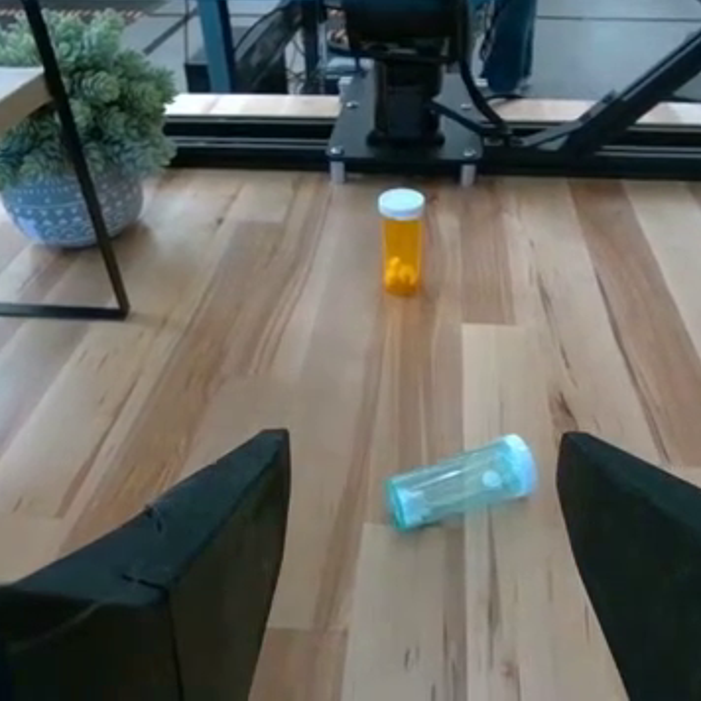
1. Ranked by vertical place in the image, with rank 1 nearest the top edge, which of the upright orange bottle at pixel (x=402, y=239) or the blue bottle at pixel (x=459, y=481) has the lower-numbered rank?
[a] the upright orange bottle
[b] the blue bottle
[a]
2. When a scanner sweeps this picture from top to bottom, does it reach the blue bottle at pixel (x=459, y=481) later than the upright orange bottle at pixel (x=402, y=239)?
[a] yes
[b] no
[a]
